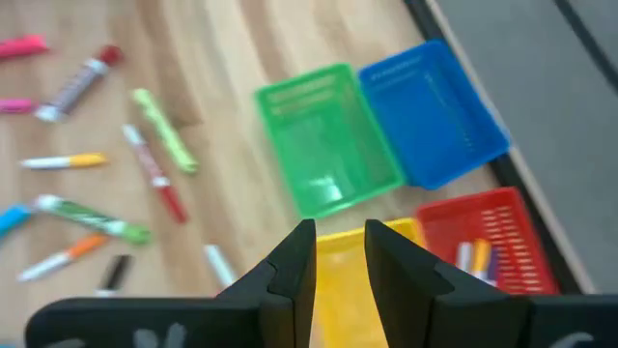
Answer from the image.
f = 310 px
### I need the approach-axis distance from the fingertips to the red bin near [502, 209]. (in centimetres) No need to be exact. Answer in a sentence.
The axial distance from the jaws to the red bin near [502, 209] is 21 centimetres.

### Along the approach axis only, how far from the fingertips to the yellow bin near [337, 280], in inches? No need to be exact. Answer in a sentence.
Along where the gripper points, the separation between its tips and the yellow bin near [337, 280] is 7 inches.

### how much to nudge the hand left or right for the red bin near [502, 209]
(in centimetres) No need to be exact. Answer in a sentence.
Relative to the jaws, the side-to-side position of the red bin near [502, 209] is 20 centimetres to the right.

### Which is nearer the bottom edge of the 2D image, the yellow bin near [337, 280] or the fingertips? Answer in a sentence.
The yellow bin near [337, 280] is nearer the bottom of the 2D image than the fingertips.

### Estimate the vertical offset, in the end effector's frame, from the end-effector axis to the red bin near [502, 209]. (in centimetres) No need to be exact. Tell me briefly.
It's 10 centimetres down in the gripper's frame.

